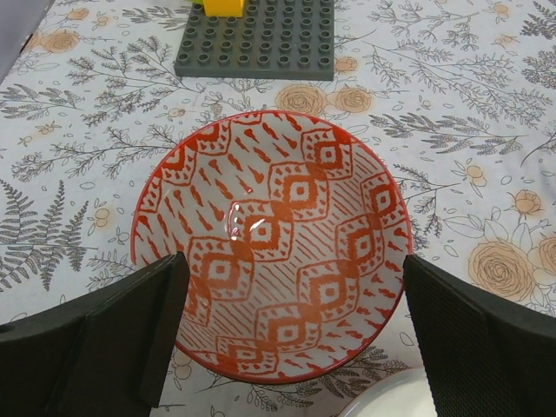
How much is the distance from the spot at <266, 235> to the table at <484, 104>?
207 millimetres.
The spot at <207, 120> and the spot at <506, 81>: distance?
241 millimetres.
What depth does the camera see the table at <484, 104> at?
279 millimetres.
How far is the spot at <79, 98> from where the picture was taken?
303 millimetres.
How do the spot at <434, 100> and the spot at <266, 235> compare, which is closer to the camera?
The spot at <266, 235>.
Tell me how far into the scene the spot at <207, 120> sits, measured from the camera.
285 millimetres.
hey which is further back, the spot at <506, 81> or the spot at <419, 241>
The spot at <506, 81>.
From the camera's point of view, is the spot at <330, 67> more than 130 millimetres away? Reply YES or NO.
YES.
